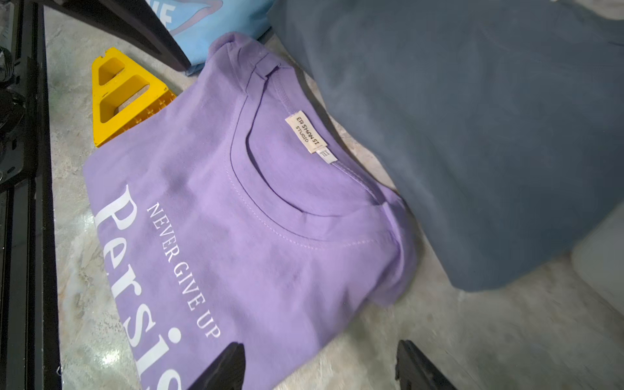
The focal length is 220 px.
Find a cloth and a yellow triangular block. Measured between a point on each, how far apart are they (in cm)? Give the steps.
Cloth: pixel (252, 239), depth ≈ 16.8 cm
Yellow triangular block: pixel (120, 77), depth ≈ 23.9 cm
Gap in the image plane ≈ 22.4 cm
Depth gap = 23.9 − 16.8 = 7.1 cm
Distance = √(gap in the image plane² + depth gap²) = √(22.4² + 7.1²) = 23.5 cm
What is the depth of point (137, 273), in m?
0.186
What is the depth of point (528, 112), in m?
0.141
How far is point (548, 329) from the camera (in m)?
0.136
